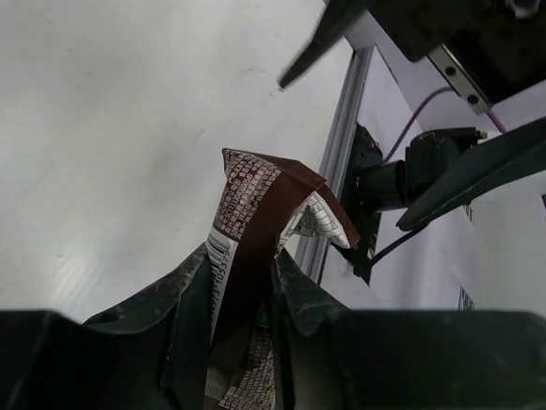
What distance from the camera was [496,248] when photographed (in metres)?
1.13

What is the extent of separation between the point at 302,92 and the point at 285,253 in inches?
14.10

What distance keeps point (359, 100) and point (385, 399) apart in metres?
0.57

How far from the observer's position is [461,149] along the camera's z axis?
41.3cm

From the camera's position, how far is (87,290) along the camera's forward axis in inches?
8.71

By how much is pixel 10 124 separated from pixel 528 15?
0.880 ft

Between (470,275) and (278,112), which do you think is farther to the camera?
(470,275)

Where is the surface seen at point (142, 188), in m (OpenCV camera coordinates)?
(-0.094, -0.012, 0.263)

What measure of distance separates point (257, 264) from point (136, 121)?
19.1 centimetres

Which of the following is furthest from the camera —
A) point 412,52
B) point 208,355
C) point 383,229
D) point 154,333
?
point 383,229

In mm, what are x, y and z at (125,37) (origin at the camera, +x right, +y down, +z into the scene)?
(-111, -127, 274)

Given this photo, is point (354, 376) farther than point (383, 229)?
No

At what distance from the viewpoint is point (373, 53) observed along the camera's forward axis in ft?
2.09

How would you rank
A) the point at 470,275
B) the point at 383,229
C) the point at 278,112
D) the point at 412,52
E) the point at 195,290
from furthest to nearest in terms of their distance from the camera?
the point at 470,275 → the point at 383,229 → the point at 278,112 → the point at 412,52 → the point at 195,290

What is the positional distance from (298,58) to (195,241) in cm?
16.9

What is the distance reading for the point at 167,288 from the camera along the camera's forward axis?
0.308 ft

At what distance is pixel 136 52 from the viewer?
0.28m

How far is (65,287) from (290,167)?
161 mm

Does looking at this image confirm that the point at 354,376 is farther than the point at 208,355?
No

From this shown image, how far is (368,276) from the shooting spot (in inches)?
19.73

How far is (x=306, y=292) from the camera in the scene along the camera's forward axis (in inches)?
3.63

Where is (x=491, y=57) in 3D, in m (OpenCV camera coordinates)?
(0.109, -0.074, 0.189)

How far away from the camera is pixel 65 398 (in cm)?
4.0
